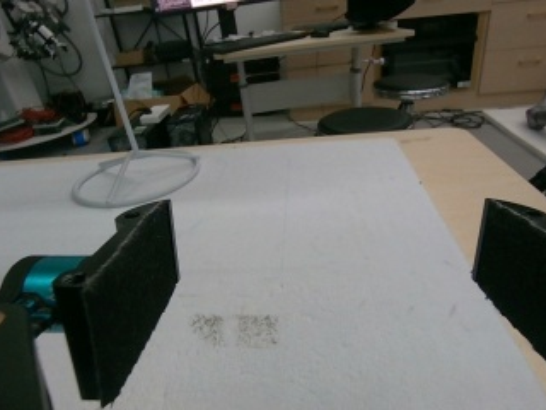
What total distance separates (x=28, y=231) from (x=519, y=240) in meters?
0.376

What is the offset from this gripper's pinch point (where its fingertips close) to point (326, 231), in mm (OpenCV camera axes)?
(28, 12, 169)

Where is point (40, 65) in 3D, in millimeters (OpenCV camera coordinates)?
(-1871, -1120, 3026)

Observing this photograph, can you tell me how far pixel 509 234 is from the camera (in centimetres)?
8.6

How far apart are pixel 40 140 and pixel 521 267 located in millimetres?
3036

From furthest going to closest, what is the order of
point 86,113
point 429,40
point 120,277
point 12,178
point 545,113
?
point 86,113
point 429,40
point 545,113
point 12,178
point 120,277

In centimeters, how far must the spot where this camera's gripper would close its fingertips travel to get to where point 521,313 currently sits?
5.5

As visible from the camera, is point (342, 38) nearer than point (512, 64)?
Yes

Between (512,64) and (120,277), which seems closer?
(120,277)

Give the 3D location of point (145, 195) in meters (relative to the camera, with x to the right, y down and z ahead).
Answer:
(-0.125, -0.009, 0.369)

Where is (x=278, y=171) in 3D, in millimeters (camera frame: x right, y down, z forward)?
(7, -34, 381)

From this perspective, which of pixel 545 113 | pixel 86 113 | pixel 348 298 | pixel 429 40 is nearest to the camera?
pixel 348 298

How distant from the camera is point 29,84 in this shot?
2765mm

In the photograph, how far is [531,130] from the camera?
2.069 m

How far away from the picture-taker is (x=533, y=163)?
1.804 m

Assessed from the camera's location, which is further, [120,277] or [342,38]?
[342,38]

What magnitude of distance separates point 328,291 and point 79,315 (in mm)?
178

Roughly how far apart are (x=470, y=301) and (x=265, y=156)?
0.898 feet

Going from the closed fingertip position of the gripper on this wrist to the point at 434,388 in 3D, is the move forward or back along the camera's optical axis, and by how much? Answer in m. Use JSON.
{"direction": "forward", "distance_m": 0.049}

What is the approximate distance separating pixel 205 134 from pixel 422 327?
75.47 inches

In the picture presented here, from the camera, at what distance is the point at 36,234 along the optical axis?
33.1cm

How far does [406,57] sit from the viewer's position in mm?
2529

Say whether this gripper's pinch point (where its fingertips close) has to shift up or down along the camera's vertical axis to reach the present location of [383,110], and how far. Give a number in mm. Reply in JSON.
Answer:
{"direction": "up", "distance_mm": 337}

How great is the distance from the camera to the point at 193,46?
2898 millimetres

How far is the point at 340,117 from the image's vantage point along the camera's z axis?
1.255 meters

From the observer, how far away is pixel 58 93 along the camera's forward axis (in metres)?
2.939

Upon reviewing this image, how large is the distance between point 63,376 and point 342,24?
5.855ft
